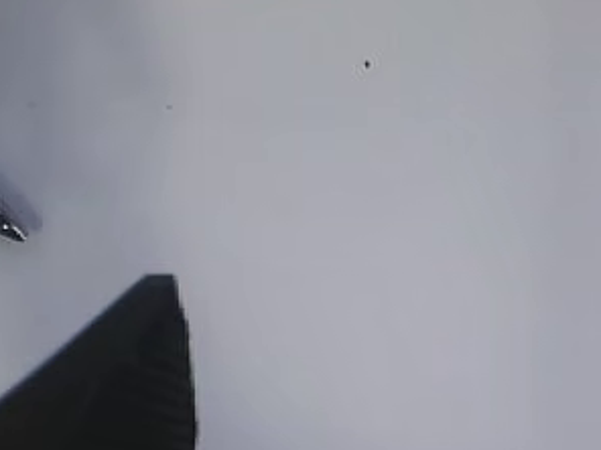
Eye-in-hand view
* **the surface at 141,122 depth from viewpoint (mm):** 326
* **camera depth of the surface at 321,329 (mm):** 341
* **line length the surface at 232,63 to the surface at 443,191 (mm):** 81
